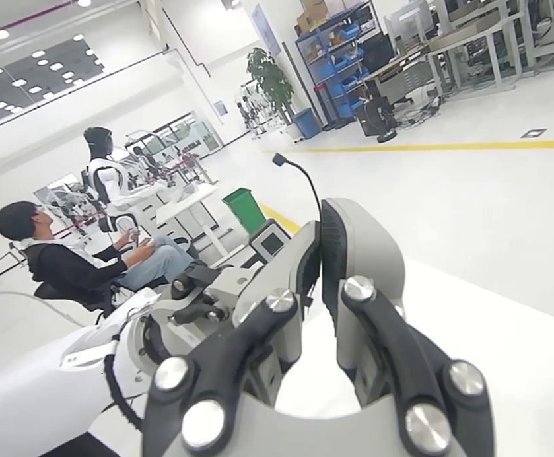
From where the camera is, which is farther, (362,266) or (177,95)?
(177,95)

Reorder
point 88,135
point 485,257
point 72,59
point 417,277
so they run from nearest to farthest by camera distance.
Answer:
point 417,277 < point 485,257 < point 88,135 < point 72,59

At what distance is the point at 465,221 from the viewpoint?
1.56 meters

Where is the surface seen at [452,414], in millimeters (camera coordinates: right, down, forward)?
(38, 40, 59)

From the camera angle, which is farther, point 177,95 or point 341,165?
point 177,95

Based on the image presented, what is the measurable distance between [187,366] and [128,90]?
6946mm

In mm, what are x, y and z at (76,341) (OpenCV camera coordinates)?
(-202, 116, 343)

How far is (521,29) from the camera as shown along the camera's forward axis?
8.954ft

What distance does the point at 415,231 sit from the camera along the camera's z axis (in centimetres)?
174.6

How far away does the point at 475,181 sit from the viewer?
5.866 ft

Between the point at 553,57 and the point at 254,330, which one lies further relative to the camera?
the point at 553,57

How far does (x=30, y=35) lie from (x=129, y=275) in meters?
5.62

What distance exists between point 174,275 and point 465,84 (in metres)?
4.05

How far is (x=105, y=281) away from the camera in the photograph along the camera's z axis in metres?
2.03

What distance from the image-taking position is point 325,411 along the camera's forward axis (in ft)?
1.37

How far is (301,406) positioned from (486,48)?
425.7cm

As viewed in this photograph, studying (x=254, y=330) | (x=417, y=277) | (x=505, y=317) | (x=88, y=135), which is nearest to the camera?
(x=254, y=330)

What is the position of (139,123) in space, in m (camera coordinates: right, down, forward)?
(-2.583, -2.053, 6.051)

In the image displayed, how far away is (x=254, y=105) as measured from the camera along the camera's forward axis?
6.04m

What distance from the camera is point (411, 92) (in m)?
3.90

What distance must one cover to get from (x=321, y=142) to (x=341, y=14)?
5.971 feet

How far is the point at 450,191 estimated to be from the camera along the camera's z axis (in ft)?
6.10

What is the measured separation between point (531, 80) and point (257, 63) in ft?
13.65
